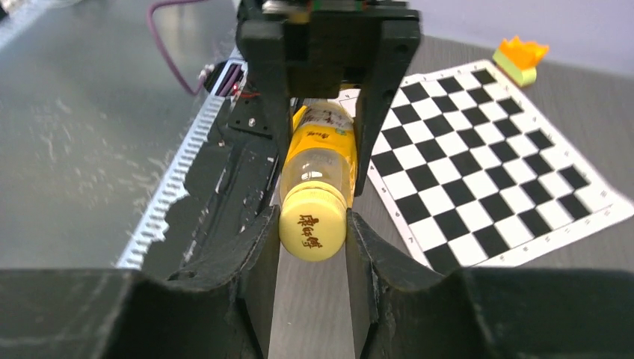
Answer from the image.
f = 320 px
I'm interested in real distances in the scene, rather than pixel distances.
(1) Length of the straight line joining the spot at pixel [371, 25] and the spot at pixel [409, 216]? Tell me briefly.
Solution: About 0.283 m, straight-line.
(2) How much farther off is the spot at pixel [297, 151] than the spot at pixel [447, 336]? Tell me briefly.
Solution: By about 0.145 m.
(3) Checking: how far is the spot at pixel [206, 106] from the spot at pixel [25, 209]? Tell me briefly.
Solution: roughly 0.247 m
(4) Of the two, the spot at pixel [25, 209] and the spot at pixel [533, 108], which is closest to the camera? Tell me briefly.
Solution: The spot at pixel [25, 209] is nearer the lens.
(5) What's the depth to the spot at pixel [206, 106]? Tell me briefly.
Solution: Looks like 0.474 m.
